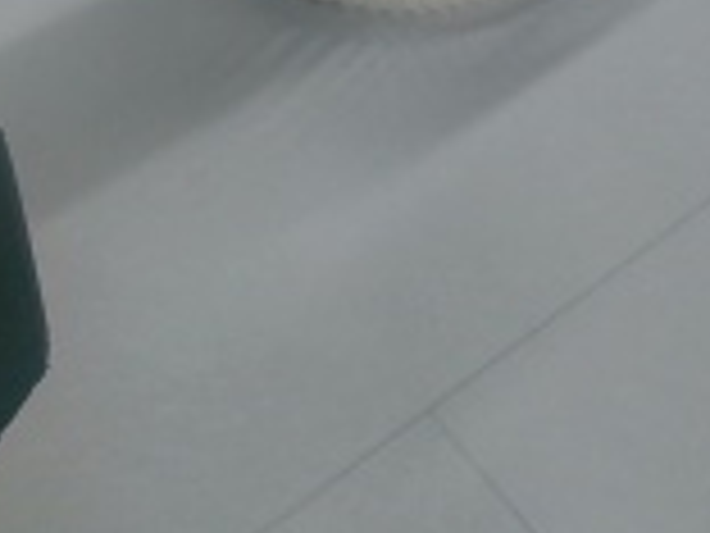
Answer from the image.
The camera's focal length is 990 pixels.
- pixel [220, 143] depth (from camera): 252 mm
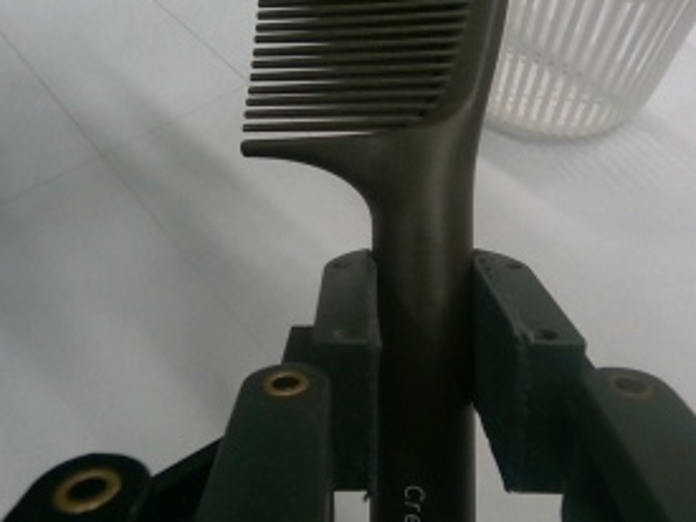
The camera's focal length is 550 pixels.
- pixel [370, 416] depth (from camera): 71 mm
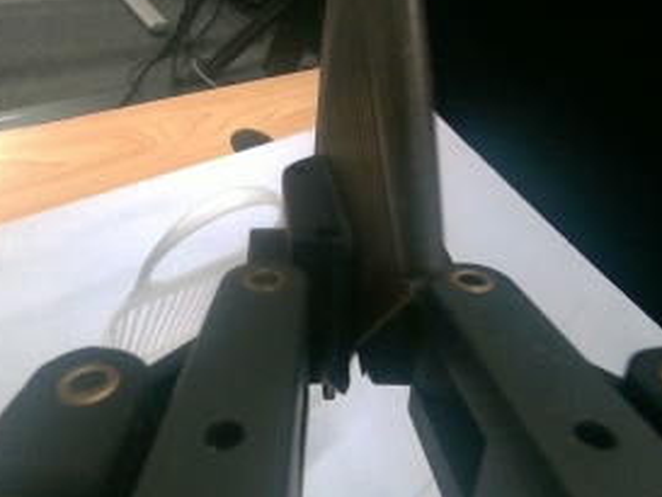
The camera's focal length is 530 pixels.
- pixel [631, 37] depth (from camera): 623 mm
